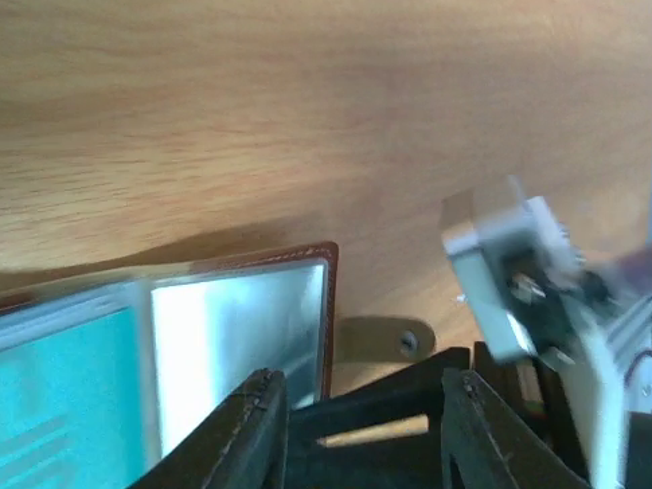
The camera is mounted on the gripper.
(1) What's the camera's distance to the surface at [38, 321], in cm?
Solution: Roughly 14.2 cm
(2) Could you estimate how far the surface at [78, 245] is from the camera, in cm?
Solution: Roughly 15.0 cm
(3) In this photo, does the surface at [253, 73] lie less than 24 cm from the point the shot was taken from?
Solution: Yes
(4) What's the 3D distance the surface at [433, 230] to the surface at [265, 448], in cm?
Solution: Roughly 19.6 cm
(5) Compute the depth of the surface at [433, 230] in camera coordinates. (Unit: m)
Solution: Roughly 0.267 m
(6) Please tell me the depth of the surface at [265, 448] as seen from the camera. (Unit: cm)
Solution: Roughly 8.7 cm
